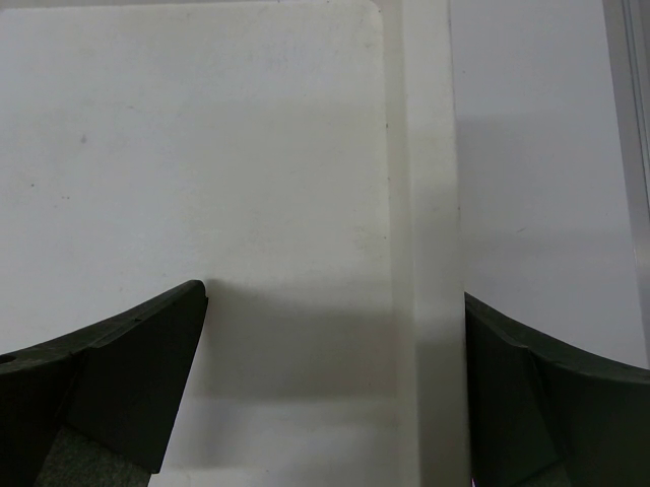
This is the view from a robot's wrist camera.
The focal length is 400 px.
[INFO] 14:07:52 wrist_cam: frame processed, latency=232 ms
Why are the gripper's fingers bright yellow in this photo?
They aren't yellow; the gripper's fingers are very dark, close to black.

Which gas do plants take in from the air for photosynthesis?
Carbon dioxide

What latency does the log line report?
The log line reports a latency of 232 ms.

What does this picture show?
It shows a close view of a pale, off-white surface with a raised edge, with two dark gripper fingers reaching in from the bottom corners.

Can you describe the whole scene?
A smooth off-white panel or tray with a few small specks fills the left side, and a raised pale edge runs down its right. Beyond that edge is another plain whitish surface with a grey border at the far right. Dark gripper fingers come in from the lower left and lower right, and soft shadows fall across the pale surfaces.

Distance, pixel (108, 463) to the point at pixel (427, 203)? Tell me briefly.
Around 10.3 cm.

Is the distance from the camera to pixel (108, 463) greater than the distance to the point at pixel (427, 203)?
No

